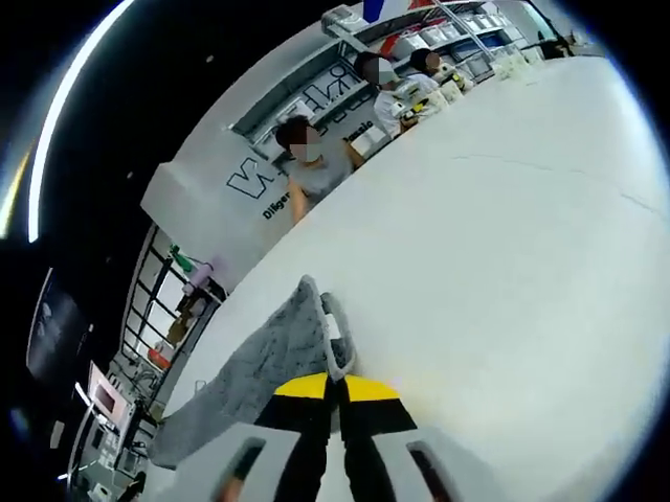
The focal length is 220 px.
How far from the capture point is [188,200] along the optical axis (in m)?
2.387

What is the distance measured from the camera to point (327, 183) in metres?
1.338

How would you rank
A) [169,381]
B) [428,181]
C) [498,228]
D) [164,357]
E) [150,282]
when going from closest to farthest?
[498,228]
[428,181]
[169,381]
[164,357]
[150,282]

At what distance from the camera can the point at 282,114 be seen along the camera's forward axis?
5.550ft

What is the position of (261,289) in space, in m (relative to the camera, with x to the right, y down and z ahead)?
(-0.210, 0.058, 0.576)

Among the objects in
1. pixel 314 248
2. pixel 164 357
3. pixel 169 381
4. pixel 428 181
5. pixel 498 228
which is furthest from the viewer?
pixel 164 357

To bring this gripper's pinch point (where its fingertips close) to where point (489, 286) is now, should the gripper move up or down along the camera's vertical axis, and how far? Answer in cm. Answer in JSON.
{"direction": "up", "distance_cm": 4.4}

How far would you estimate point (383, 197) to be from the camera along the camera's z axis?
0.359 meters

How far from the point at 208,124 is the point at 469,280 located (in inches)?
133.83

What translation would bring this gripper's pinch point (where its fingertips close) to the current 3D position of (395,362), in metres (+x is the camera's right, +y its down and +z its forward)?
(0.025, 0.005, 0.000)

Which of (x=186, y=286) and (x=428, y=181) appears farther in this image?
(x=186, y=286)

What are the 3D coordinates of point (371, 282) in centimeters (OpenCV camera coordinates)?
(3.2, 1.5, 21.2)

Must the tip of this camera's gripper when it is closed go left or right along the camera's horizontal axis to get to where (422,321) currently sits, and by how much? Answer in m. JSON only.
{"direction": "right", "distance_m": 0.044}

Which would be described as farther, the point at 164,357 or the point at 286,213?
the point at 286,213

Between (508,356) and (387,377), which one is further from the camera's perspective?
(387,377)

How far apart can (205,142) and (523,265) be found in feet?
11.125

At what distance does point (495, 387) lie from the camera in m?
0.071

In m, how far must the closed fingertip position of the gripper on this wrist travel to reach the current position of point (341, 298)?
0.109

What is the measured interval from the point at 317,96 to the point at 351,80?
579 mm

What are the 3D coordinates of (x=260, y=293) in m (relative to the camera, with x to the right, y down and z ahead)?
(-0.205, 0.067, 0.553)

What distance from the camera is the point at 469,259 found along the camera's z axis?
0.136m

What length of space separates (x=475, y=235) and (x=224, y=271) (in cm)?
319.6

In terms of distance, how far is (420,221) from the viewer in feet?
0.727

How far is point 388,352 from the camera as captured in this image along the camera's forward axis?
0.137m

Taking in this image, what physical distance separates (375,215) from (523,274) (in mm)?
255

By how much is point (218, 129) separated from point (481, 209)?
3279mm

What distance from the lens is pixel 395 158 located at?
511mm
